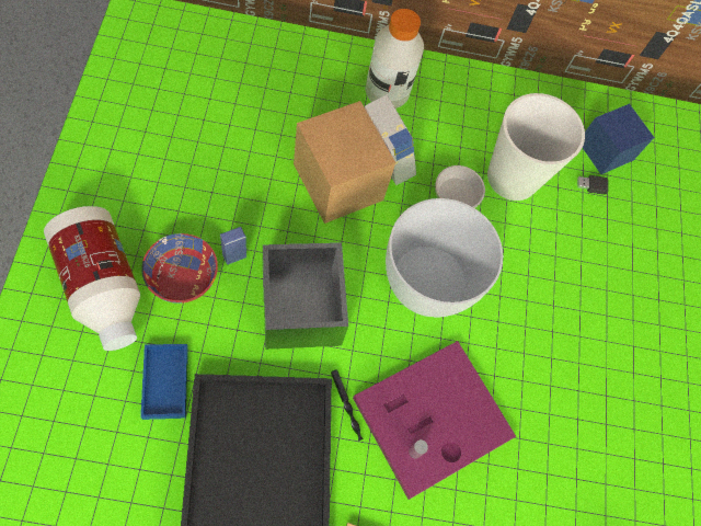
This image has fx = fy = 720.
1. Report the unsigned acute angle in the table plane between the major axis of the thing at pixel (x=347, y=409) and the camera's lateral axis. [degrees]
roughly 68°
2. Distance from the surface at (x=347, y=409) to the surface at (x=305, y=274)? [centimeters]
roughly 14 centimetres
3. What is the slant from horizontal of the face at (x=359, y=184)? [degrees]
roughly 90°
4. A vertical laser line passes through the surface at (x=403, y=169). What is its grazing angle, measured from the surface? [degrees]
roughly 0°
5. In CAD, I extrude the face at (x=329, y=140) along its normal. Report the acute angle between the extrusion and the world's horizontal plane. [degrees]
roughly 90°
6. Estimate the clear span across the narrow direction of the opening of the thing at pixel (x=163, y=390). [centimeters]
roughly 3 centimetres
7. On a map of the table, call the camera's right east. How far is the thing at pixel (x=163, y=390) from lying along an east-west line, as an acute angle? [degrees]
roughly 87°
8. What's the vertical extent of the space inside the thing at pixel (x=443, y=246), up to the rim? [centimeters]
roughly 8 centimetres
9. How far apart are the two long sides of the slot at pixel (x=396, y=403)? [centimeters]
roughly 1 centimetre
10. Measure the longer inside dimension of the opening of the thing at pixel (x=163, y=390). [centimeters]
roughly 6 centimetres
